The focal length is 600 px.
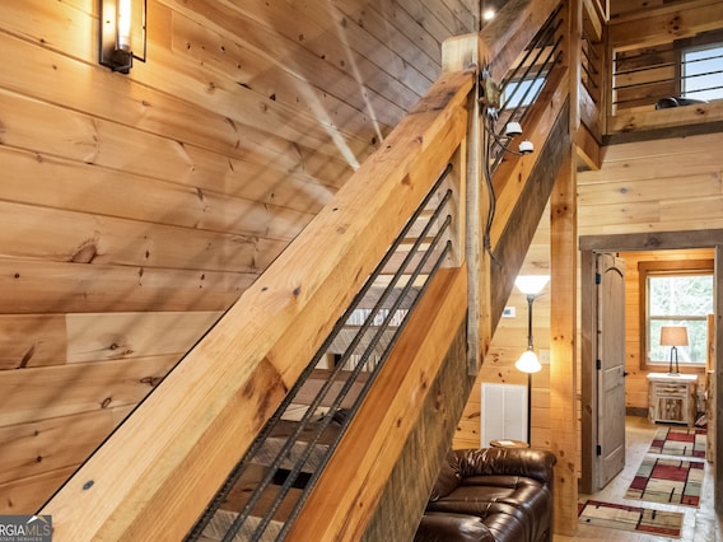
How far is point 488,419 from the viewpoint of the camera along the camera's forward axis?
4.98 m

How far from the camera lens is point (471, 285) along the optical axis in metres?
1.74

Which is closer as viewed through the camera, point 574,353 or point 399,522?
point 399,522

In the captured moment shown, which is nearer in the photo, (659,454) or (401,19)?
(401,19)

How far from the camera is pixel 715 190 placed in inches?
175

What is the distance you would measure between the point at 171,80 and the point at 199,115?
0.54 feet

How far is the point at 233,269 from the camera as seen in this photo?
2.42 m

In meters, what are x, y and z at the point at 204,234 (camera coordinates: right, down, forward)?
(-0.59, -0.14, 2.26)

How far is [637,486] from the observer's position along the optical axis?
5.15 meters

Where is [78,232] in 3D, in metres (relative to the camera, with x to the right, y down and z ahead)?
(-0.83, -0.11, 1.79)

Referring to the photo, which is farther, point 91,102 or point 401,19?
point 401,19

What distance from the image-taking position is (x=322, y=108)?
300 centimetres

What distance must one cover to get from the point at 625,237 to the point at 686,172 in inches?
25.8

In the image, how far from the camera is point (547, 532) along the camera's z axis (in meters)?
3.54

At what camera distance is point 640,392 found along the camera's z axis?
27.9ft

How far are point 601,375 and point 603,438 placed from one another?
1.78ft

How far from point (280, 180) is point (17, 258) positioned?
1.27 meters

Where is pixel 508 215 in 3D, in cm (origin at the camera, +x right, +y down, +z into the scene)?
(55, -21, 224)

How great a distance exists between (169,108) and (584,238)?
150 inches

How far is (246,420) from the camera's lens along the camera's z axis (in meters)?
0.84

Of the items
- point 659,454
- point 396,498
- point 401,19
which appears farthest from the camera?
point 659,454

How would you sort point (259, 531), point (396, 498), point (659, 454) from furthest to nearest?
point (659, 454)
point (396, 498)
point (259, 531)

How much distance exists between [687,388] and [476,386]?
13.6 ft
